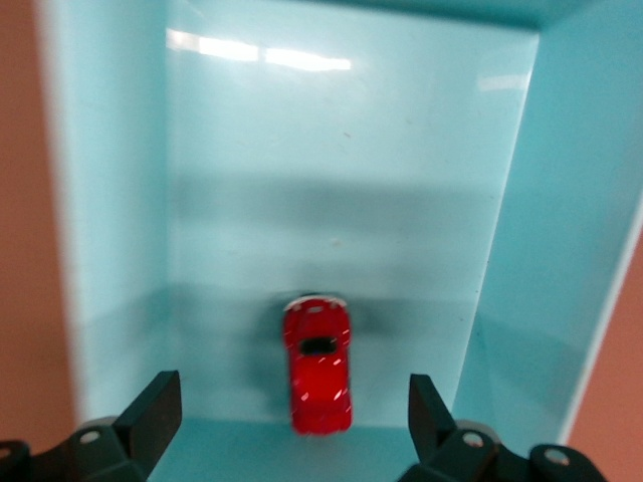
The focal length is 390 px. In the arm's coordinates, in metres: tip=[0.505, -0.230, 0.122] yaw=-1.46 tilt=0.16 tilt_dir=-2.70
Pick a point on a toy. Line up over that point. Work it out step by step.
Toy: pixel (315, 320)
Where the gripper would land: (298, 292)
Error right in the image: about 0.011 m
Error up in the image: about -0.010 m
Image right, in the arm's axes = (cos(yaw), sin(yaw)) = (cos(-1.46), sin(-1.46)) = (0.111, -0.994)
Image up, in the arm's axes = (-sin(yaw), cos(yaw)) = (0.994, 0.111)
Move = error right * image right + error up * image up = 0.011 * (0.111, -0.994) + (-0.010) * (0.994, 0.111) = (-0.009, -0.012) m
Target = tip + move = (0.505, -0.230) + (-0.009, -0.012) = (0.496, -0.242) m
Distance to move = sqrt((-0.009)^2 + (-0.012)^2) = 0.015 m
Lined up to begin with (within 0.02 m)? 0.015 < 0.02, so yes
